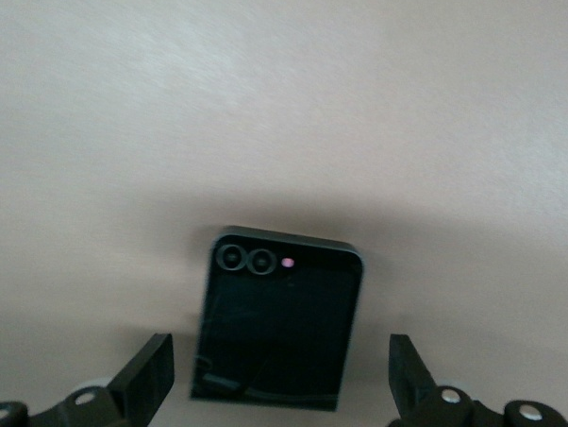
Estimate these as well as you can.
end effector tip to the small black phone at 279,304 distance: 2.0 centimetres
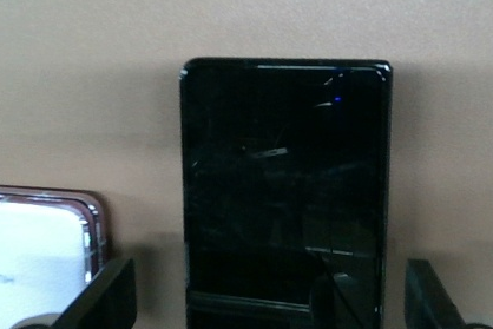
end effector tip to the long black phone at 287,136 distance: 5.2 centimetres
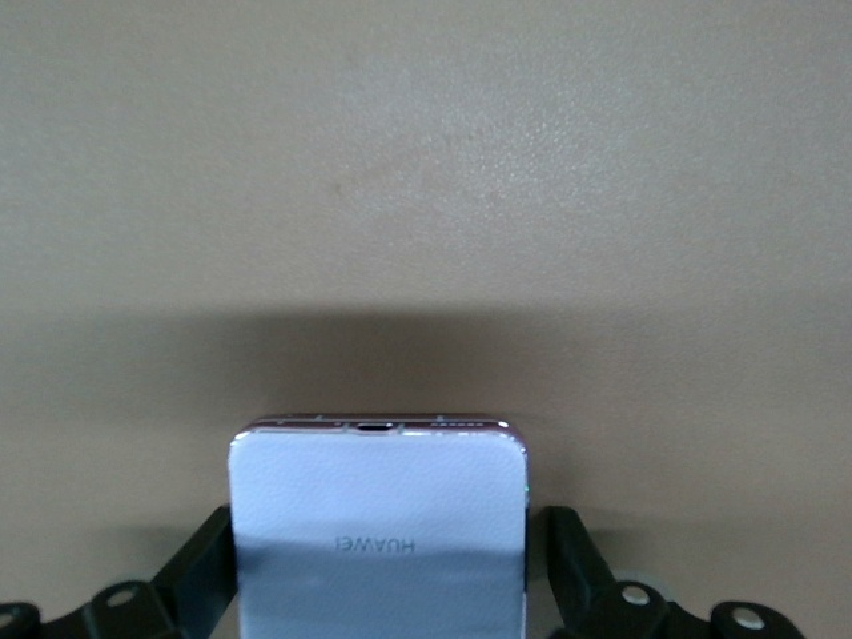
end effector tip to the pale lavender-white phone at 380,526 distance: 4.2 centimetres
